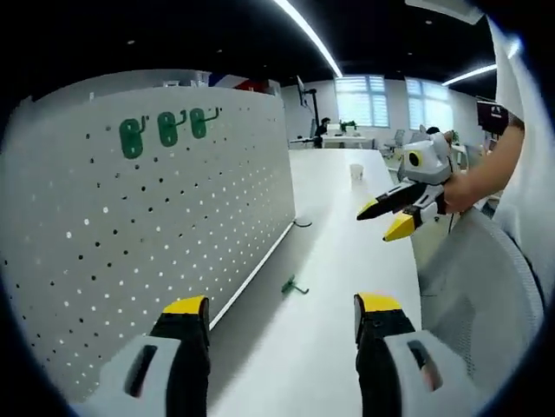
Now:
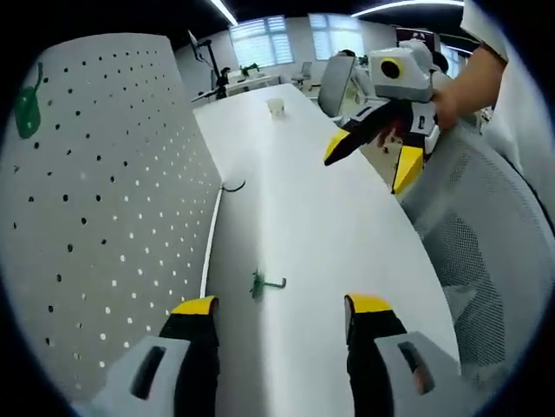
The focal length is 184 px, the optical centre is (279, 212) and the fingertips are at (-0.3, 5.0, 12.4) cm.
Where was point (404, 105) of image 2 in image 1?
[424, 189]
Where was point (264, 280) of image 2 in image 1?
[295, 286]
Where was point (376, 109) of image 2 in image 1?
[403, 189]
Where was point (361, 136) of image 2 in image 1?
[387, 206]
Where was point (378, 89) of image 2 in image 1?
[407, 174]
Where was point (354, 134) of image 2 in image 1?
[381, 203]
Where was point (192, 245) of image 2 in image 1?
[247, 259]
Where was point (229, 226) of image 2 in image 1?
[287, 248]
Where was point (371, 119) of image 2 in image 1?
[397, 196]
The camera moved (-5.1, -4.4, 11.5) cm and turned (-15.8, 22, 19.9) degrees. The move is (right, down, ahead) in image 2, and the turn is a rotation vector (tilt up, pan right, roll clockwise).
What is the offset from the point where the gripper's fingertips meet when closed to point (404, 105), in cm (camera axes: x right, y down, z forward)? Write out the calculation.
Same point in image 1: (424, 189)
Lens distortion: large, but it has little effect on this depth
Without the rotation = (424, 189) rotated by (15.8, -22, -19.9) degrees = (319, 110)
Disparity in x = 319 − 404 = -85 px
Pixels from centre = 319 − 279 = 40 px
Depth = (focal length × move right − pixels from centre × move ahead) / disparity = (184 × (-5.1) − 40 × 11.5) / (-85) = (-938.4 − 460) / (-85) = -1398.4 / (-85) = 16.5 cm
Right of the camera ≈ 16.0 cm
Down from the camera ≈ -13.6 cm
Offset = (right, down, depth) − fingertips = (16.0, -13.6, 16.5) − (-0.3, 5.0, 12.4) = (16.3, -18.6, 4.1) cm
If I closed now, would that point be between the fingertips? no
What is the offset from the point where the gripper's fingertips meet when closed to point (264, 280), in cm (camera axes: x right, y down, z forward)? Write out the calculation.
Same point in image 1: (295, 286)
Lens distortion: small
Without the rotation = (295, 286) rotated by (15.8, -22, -19.9) degrees = (240, 236)
Disparity in y = 236 − 280 = -44 px
Pixels from centre = 236 − 212 = 24 px
Depth = (focal length × move down − pixels from centre × move ahead) / disparity = (184 × (-4.4) − 24 × 11.5) / (-44) = (-809.6 − 276) / (-44) = -1085.6 / (-44) = 24.7 cm
Right of the camera ≈ -2.2 cm
Down from the camera ≈ 9.7 cm
Offset = (right, down, depth) − fingertips = (-2.2, 9.7, 24.7) − (-0.3, 5.0, 12.4) = (-1.9, 4.7, 12.3) cm
If I closed now, would that point be between the fingertips? no
